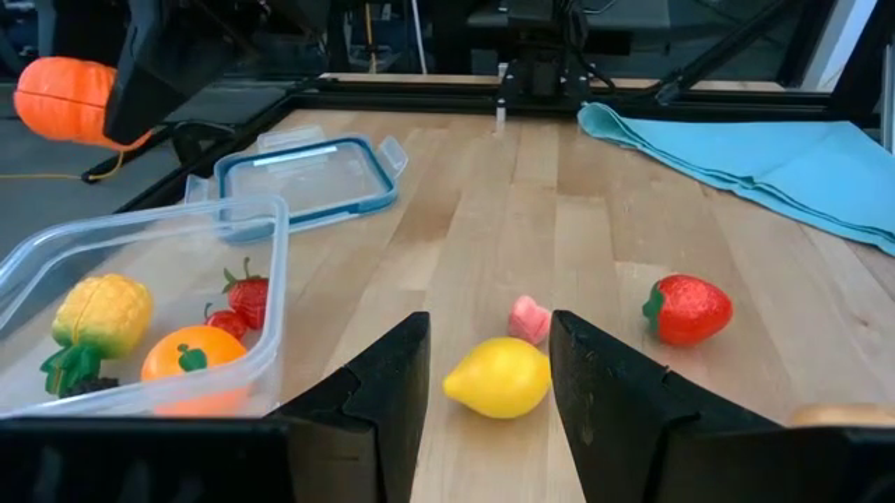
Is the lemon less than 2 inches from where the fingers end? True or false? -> false
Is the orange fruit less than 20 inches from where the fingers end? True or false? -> true
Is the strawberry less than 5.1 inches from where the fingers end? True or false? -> false
